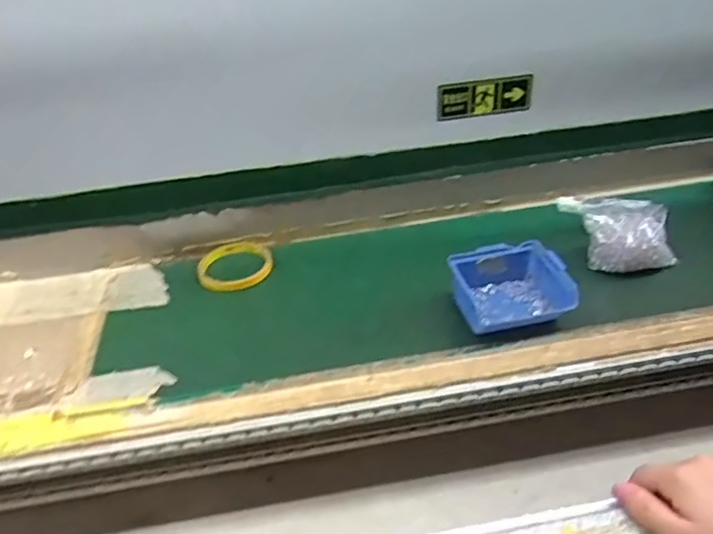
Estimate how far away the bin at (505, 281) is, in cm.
61.3
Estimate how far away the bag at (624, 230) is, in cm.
67.3
